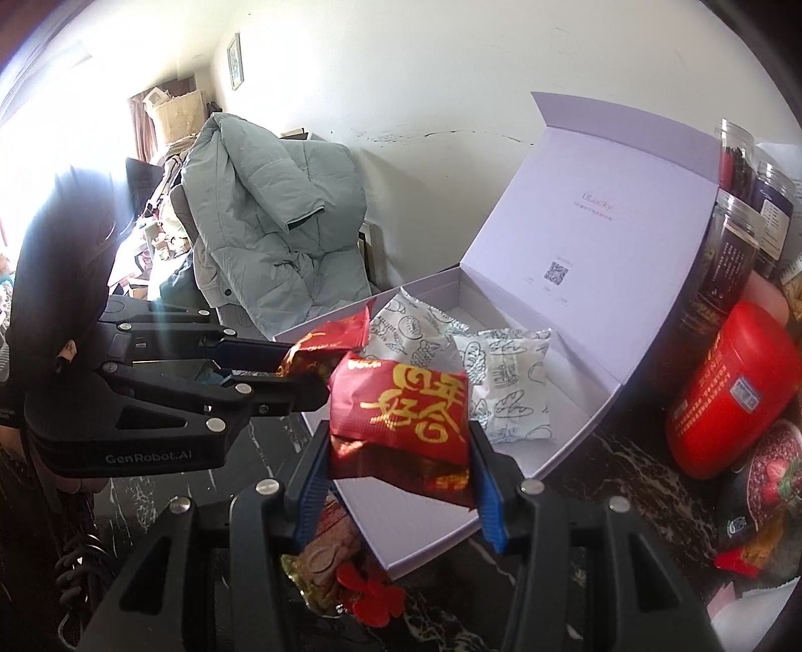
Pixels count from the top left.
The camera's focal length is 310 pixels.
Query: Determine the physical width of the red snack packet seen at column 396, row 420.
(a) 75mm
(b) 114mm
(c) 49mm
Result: (c) 49mm
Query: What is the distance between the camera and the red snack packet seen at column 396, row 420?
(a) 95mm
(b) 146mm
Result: (a) 95mm
